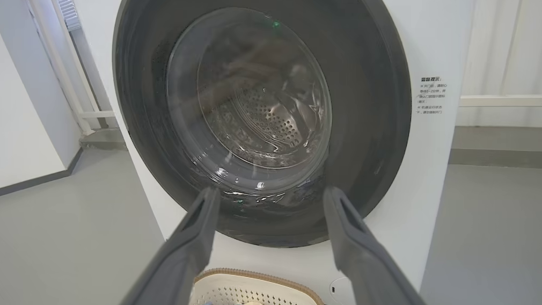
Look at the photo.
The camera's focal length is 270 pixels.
Pixel <289, 160> or pixel <68, 175>, farther from camera?
=> pixel <68, 175>
what depth is pixel <375, 84> at
Round it. Don't use digits.
=> twenty-eight centimetres
Range to the door near <365, 93>? Round it. Don't use digits.
=> twenty-nine centimetres
between pixel <413, 216> and pixel <507, 2> which is further from camera
=> pixel <507, 2>
Work out how far pixel <112, 88> is from the camera's viewpoint. Round it. Don't use digits.
=> forty-six centimetres
